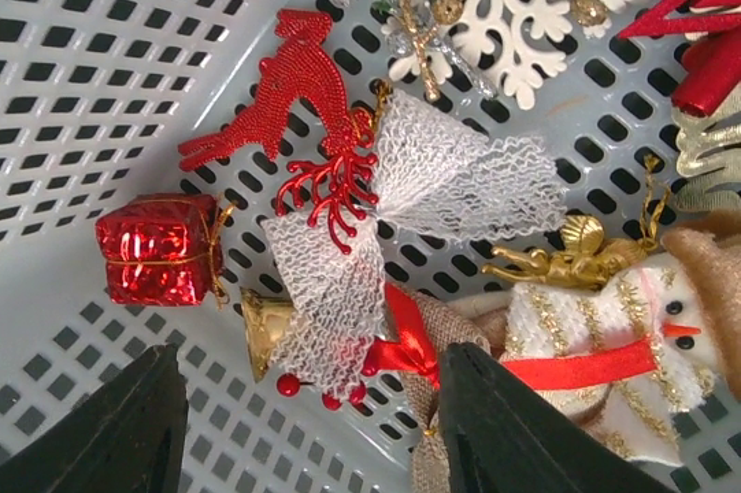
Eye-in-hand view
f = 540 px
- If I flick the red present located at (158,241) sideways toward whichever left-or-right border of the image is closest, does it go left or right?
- Left.
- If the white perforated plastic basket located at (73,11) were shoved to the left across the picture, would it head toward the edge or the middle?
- The edge.
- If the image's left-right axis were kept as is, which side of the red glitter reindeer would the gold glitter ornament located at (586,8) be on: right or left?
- Right.
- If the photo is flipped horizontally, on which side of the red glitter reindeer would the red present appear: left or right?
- Right.
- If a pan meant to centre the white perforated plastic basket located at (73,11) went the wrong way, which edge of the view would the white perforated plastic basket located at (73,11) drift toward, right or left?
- Left.
